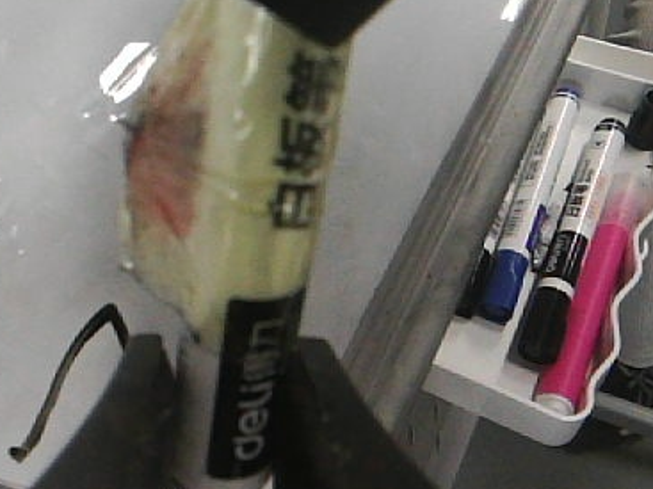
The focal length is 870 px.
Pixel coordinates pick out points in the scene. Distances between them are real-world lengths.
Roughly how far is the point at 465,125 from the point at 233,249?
17.9 cm

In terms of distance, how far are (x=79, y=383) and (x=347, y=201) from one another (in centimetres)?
8.4

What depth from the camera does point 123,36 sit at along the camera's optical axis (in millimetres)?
188

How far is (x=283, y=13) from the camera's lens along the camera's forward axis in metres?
0.072

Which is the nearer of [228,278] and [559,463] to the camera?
[228,278]

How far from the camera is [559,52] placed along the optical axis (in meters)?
0.281

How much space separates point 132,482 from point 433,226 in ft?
0.539

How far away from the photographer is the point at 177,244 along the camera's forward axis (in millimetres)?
93

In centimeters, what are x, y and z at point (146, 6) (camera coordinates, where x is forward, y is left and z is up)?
(19.3, 4.1, 5.4)

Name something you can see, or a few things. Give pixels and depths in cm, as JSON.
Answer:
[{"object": "white tray", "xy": [470, 392], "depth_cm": 38.7}]

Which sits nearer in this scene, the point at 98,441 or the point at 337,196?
the point at 98,441

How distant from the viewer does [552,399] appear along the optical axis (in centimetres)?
38.1

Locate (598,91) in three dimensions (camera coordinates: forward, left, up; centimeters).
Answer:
(49.1, -14.7, 8.4)

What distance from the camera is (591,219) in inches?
17.16

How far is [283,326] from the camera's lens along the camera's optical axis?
0.305 feet

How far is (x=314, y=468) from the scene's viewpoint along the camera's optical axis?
86 millimetres

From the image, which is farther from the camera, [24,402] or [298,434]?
[24,402]
